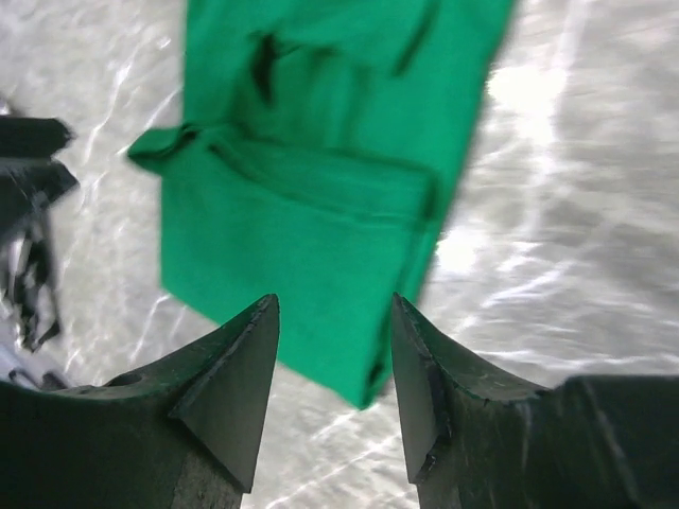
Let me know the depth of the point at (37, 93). 395 millimetres
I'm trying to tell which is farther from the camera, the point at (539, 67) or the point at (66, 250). the point at (66, 250)
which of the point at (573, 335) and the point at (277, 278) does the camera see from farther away the point at (277, 278)
